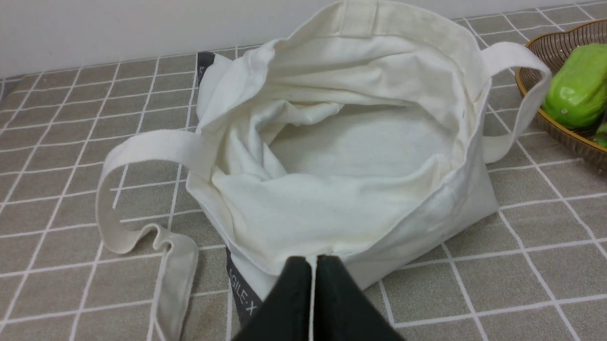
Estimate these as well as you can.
Which object has the greater depth, the spot at pixel (370, 57) or the spot at pixel (570, 259)?
spot at pixel (370, 57)
I need the depth offset of the spot at pixel (122, 17) relative to the spot at pixel (507, 156), please. [cm] Number only.
17
How much distance separates the camera from the spot at pixel (532, 25) in cm? Number only.
54
What's the distance to the spot at pixel (419, 133) from the camera position in cm? Number only.
36
what depth is the spot at pixel (335, 236) at
[cm] Number only.
26
how far is it the spot at pixel (122, 17) to the spot at pixel (419, 133)
[cm] Number only.
38
Estimate the true distance between the spot at pixel (370, 57) and the spot at pixel (335, 236). [cm] Number only.
16
